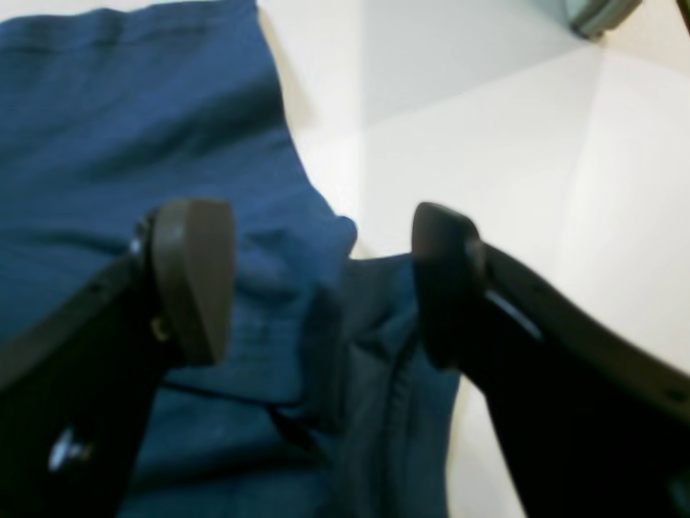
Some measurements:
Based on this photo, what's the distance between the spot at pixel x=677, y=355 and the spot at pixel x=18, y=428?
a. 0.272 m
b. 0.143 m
a
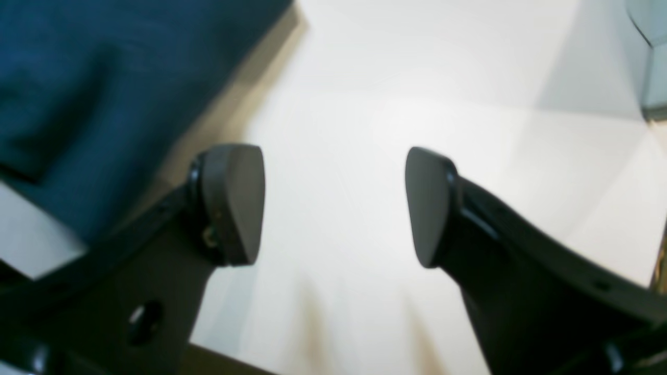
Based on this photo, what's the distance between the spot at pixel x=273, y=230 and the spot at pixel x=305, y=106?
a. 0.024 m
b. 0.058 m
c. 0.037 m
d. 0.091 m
d
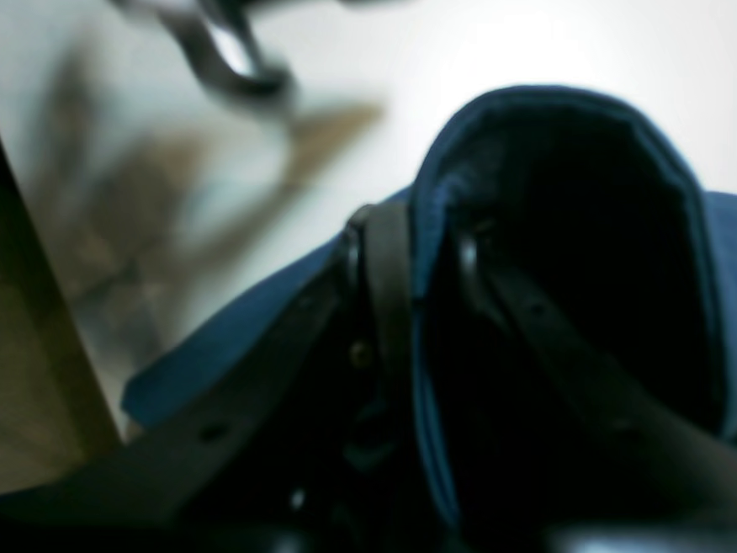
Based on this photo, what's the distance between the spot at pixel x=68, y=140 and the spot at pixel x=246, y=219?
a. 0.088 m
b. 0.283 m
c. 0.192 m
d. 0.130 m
a
